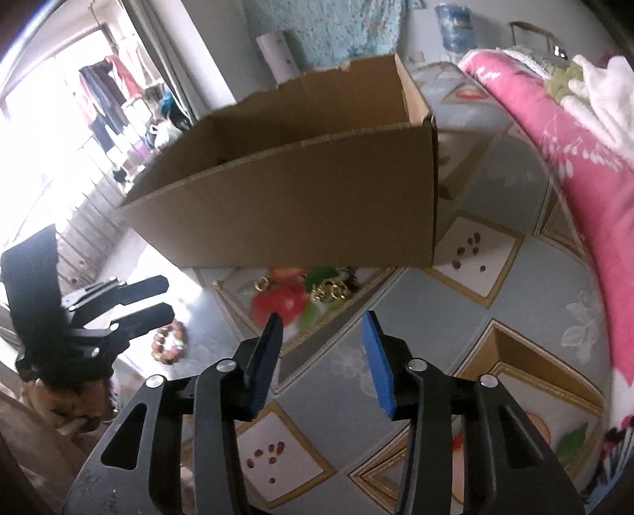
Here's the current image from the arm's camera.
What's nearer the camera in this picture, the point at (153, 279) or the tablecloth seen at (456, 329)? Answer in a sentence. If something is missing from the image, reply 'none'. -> Looking at the point at (153, 279) and the tablecloth seen at (456, 329), the camera sits closer to the tablecloth seen at (456, 329).
